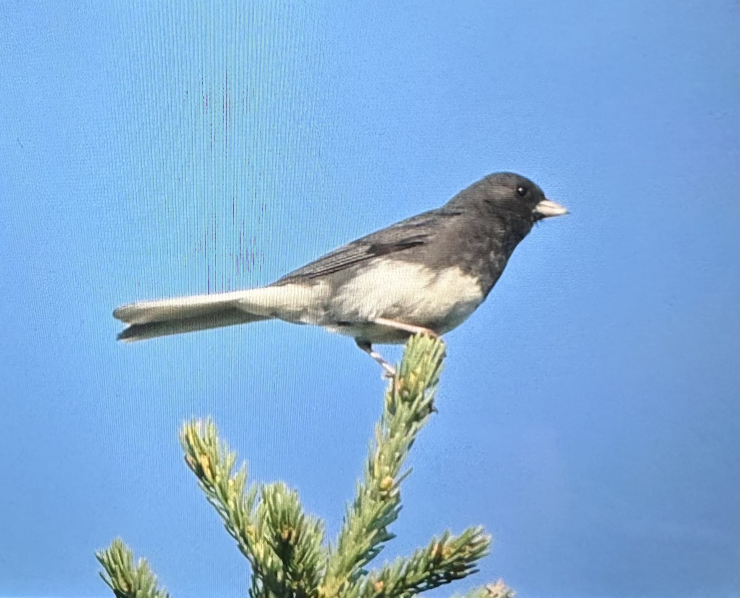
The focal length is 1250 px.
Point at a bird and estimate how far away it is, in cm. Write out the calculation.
Location: (380, 276)
Edge pixels: (121, 339), (565, 213)
Apparent size = sqrt((565 - 121)**2 + (339 - 213)**2) = 462 px
Physical size ~ 14.8 cm
Depth = focal length * physical size / apparent size = 1250 * 14.8 / 462 = 40.0 cm
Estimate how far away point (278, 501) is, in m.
0.262
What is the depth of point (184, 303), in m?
0.368
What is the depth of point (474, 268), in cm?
40.4
